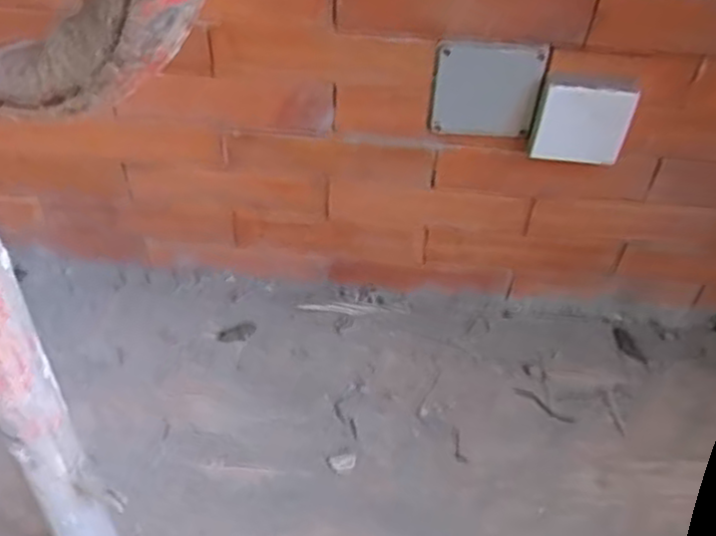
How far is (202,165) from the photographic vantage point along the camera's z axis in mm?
830

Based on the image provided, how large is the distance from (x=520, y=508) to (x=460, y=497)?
0.062 metres

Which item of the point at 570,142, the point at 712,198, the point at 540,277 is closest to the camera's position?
the point at 570,142

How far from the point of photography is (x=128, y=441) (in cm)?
83.9

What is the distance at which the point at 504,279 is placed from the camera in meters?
0.944

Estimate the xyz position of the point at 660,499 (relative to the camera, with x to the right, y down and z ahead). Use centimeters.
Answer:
(31.7, 24.3, 78.5)

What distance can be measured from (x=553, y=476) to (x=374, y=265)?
1.068 ft

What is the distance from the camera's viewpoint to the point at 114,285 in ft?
3.162

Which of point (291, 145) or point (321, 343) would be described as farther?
point (321, 343)

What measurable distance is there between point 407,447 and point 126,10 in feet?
2.299

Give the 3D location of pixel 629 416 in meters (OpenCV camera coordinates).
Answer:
(0.306, 0.168, 0.845)

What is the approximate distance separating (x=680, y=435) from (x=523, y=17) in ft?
1.627

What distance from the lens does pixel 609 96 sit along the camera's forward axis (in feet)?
2.320

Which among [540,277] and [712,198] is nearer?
[712,198]

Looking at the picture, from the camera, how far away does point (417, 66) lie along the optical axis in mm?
721

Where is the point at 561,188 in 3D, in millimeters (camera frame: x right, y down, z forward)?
(223, -87, 821)

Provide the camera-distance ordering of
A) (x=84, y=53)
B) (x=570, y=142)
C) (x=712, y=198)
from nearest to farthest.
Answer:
(x=84, y=53), (x=570, y=142), (x=712, y=198)

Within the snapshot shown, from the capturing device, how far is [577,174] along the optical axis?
807 millimetres

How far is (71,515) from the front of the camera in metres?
0.544

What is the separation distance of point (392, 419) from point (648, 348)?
1.129 ft

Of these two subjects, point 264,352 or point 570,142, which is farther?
point 264,352

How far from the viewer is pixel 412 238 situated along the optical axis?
0.896 m

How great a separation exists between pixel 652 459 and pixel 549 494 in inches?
5.01
